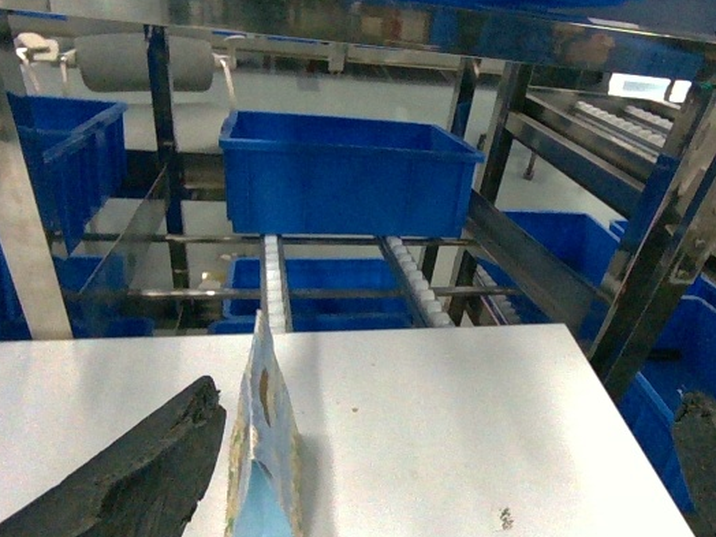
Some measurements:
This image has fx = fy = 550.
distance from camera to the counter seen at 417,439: 503 millimeters.
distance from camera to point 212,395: 96 millimeters.
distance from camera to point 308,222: 1003 millimeters.
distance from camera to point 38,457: 464 millimeters.
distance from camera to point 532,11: 461 millimeters.
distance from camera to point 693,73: 505 millimeters.
